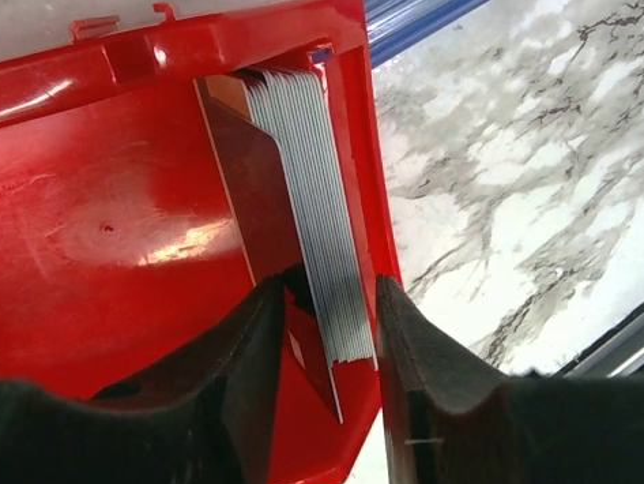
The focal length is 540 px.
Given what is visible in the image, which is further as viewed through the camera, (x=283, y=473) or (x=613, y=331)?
(x=613, y=331)

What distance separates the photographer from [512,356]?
251mm

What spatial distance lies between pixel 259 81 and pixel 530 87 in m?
0.128

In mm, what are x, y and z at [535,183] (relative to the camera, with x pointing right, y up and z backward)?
(88, 24, -213)

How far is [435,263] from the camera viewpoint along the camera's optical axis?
8.62 inches

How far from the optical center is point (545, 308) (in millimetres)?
243

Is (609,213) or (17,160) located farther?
(609,213)

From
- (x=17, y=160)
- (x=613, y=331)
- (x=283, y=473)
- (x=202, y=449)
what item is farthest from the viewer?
(x=613, y=331)

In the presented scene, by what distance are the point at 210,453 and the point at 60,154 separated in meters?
0.130

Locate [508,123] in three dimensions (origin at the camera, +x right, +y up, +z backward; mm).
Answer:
(72, 46, -199)

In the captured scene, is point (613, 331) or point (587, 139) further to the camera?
point (613, 331)

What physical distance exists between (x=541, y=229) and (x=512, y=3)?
9.4 cm

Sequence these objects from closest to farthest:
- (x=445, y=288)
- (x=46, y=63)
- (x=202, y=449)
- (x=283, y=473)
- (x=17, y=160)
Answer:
1. (x=202, y=449)
2. (x=46, y=63)
3. (x=283, y=473)
4. (x=17, y=160)
5. (x=445, y=288)

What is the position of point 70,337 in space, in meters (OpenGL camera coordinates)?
(-0.088, -0.033, -0.193)

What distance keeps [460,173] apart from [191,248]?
104mm

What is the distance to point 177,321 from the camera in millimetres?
200

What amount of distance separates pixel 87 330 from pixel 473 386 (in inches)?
6.25

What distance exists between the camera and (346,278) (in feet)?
0.435

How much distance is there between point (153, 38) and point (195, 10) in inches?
3.00

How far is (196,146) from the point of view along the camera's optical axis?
176 millimetres

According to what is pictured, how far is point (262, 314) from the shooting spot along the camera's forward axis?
0.114m

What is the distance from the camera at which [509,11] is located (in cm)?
18.2

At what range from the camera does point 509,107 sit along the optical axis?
0.646 feet
